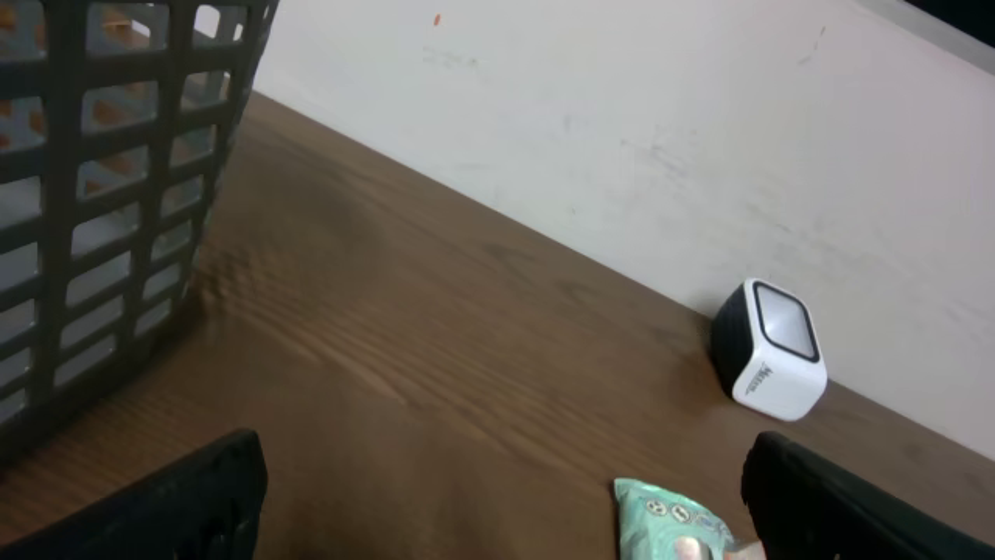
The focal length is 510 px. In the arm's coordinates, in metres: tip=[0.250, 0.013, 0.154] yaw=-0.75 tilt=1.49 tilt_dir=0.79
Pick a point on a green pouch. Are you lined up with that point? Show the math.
Green pouch: at (664, 520)
Spot straight below the gripper: below the picture
Gap right in the picture ~ 0.167 m
Gap up in the picture ~ 0.113 m
Picture right, in the arm's axes = (cos(yaw), sin(yaw)) = (cos(-0.75), sin(-0.75)) = (0.732, -0.682)
Picture up, in the arm's axes = (-sin(yaw), cos(yaw)) = (0.682, 0.732)
Move = gap right * picture right + gap up * picture up = 0.167 * (0.732, -0.682) + 0.113 * (0.682, 0.732) = (0.199, -0.031) m
New position = tip + move = (0.250, 0.013) + (0.199, -0.031) = (0.449, -0.018) m
Distance to move = sqrt(0.199**2 + (-0.031)**2) = 0.201 m
Lined up (within 0.02 m)? 0.201 >= 0.02, so no
